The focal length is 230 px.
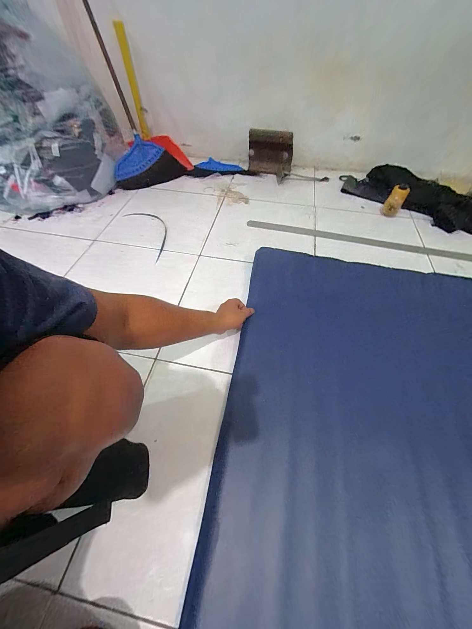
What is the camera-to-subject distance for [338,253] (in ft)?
2.814

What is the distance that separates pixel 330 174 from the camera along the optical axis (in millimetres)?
1178

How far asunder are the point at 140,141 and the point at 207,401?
115.5cm

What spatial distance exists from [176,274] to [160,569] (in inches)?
26.58

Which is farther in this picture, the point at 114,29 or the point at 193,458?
the point at 114,29

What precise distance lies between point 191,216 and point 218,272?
0.355m

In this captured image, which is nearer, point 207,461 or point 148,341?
point 148,341

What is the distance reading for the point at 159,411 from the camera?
511 mm

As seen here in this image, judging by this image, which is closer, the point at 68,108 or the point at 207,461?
the point at 207,461

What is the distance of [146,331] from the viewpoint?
370 mm

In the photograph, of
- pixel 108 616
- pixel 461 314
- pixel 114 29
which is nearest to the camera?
pixel 108 616

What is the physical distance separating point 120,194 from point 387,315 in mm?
1175

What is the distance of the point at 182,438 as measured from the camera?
1.573ft

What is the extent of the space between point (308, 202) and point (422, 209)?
0.470 metres

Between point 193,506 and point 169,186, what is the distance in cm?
120.8

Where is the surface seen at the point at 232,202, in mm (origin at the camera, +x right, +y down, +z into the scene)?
(-14, -515, 1041)

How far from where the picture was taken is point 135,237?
878mm

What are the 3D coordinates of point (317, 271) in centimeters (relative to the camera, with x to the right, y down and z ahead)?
(25.4, -13.3, 71.0)

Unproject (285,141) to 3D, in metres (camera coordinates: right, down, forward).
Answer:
(0.245, -0.855, 1.122)

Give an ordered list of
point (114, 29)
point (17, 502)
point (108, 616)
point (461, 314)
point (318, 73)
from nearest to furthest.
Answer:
1. point (17, 502)
2. point (108, 616)
3. point (461, 314)
4. point (114, 29)
5. point (318, 73)

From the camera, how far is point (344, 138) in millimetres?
1114

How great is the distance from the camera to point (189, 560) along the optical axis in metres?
0.378

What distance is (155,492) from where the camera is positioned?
42.7cm
